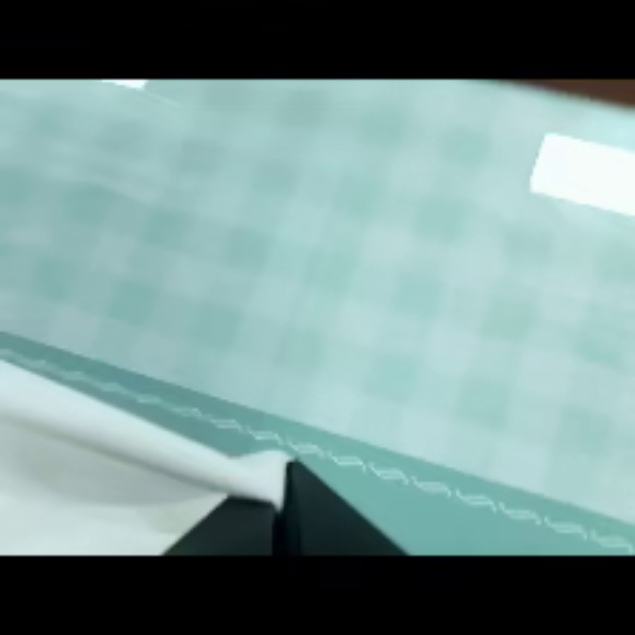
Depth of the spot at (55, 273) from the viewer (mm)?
Looks like 599mm.
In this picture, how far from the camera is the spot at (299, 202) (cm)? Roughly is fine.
61cm or so.
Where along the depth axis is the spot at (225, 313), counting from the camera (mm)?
Depth: 579mm.
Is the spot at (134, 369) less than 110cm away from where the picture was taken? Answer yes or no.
yes
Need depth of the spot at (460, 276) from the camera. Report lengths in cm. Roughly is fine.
57cm from the camera.
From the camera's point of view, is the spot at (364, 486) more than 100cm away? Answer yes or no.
no
